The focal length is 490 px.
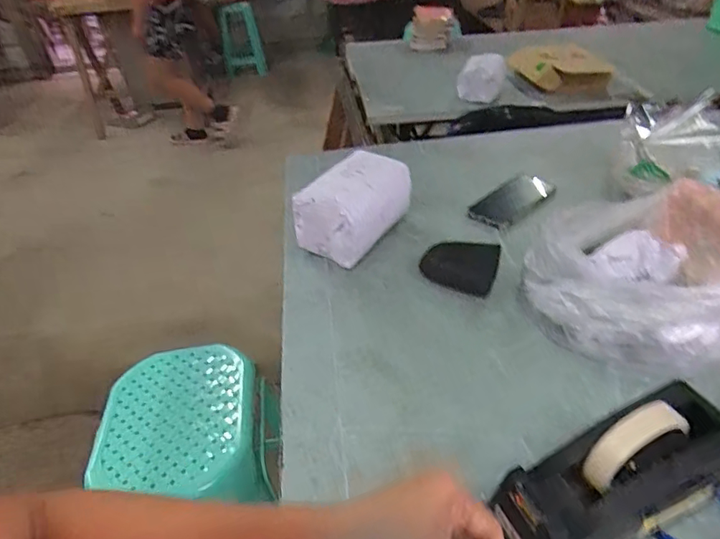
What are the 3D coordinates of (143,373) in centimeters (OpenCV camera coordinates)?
(-42.0, 20.2, 94.7)

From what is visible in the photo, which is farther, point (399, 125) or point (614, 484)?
point (399, 125)

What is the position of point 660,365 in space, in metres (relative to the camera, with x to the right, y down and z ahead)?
(0.326, 0.105, 0.532)

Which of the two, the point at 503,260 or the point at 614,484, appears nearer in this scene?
the point at 614,484

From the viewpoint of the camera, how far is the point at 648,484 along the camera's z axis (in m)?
0.373

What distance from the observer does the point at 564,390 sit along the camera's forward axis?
0.557 metres

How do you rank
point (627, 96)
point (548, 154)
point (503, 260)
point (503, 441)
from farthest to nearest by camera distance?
point (627, 96)
point (548, 154)
point (503, 260)
point (503, 441)

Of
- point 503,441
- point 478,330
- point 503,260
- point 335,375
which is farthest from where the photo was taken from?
point 503,260

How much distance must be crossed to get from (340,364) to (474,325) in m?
0.186

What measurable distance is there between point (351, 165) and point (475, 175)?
1.202 ft

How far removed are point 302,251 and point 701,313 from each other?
0.533 m

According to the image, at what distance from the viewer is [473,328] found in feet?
2.099

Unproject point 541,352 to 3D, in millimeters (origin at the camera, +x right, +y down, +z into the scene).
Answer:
(223, 102, 601)

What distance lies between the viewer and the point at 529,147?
1.109m

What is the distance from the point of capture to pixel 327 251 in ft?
2.432

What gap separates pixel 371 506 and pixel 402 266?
18.22 inches

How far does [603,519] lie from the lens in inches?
14.56

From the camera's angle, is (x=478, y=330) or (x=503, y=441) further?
(x=478, y=330)

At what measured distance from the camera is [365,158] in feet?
2.681

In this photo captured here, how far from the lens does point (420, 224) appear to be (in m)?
0.838

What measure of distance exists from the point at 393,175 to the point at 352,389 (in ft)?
1.175

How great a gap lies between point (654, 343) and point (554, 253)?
0.142 m

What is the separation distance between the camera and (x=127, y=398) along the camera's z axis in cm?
91.3
